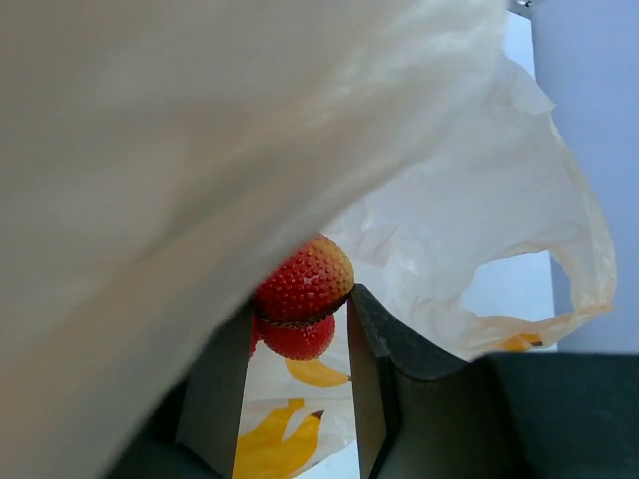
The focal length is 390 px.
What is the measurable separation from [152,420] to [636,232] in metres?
0.85

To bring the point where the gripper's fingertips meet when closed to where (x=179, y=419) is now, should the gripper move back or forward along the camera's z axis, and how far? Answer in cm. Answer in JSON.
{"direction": "back", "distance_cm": 9.6}

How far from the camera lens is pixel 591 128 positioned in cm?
69.4

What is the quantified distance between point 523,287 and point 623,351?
240 mm

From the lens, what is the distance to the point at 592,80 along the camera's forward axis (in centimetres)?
68.2

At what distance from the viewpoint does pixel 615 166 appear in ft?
2.21

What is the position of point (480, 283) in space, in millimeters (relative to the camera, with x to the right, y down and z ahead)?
(256, 59, 601)

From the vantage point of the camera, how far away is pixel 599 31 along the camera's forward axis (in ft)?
2.18

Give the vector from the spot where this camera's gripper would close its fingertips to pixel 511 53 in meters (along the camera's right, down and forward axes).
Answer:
(0.358, -0.362, 0.542)

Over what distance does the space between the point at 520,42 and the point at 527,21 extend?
5.8 centimetres

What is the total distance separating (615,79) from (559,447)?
0.85m

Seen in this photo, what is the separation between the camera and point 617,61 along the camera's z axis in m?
0.65

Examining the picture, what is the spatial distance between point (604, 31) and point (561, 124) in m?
0.16

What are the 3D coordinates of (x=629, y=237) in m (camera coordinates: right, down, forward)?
(0.552, -0.015, 0.676)

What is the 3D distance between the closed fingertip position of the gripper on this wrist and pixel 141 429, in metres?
0.10

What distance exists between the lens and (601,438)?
3.0cm

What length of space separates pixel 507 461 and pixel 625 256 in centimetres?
84.6

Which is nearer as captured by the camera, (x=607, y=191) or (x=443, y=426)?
(x=443, y=426)

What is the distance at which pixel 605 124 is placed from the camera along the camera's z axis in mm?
677

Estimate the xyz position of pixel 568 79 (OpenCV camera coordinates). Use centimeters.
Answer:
(46.8, -30.7, 71.2)

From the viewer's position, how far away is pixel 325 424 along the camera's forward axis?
19.9 cm

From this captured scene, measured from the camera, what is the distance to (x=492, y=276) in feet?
2.04

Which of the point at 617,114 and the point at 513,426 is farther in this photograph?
the point at 617,114

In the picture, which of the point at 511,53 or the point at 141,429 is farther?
the point at 511,53
